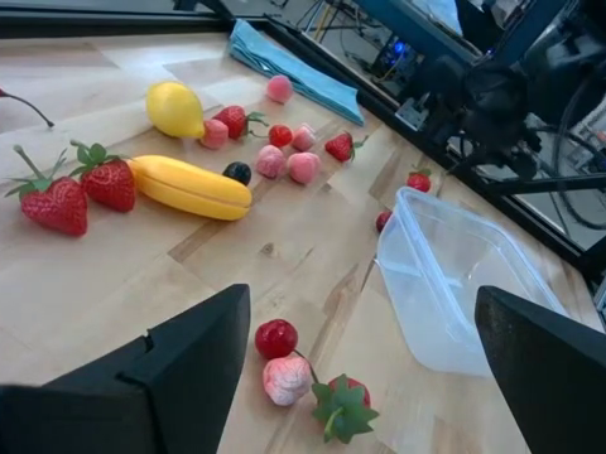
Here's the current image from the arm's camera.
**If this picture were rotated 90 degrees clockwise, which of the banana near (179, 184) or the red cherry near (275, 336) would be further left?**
the red cherry

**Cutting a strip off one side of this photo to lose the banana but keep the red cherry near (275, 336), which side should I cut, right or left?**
left

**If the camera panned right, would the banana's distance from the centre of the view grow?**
yes

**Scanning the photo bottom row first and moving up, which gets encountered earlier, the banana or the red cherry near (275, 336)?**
the red cherry

